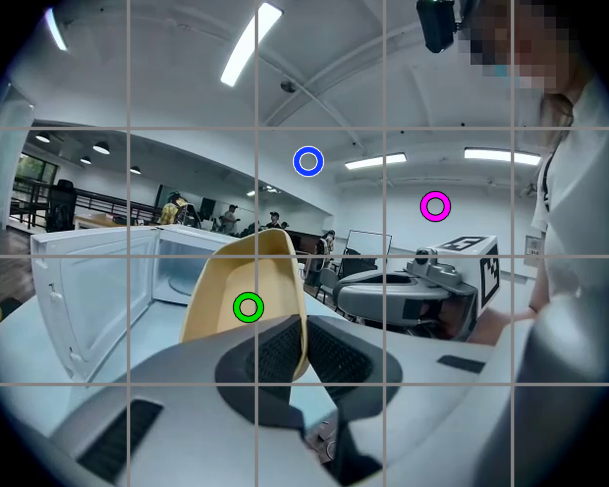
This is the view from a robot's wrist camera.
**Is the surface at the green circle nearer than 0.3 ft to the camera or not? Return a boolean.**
false

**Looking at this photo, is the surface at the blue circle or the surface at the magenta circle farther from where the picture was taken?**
the surface at the blue circle

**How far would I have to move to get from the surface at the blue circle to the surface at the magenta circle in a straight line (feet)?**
10.7 ft

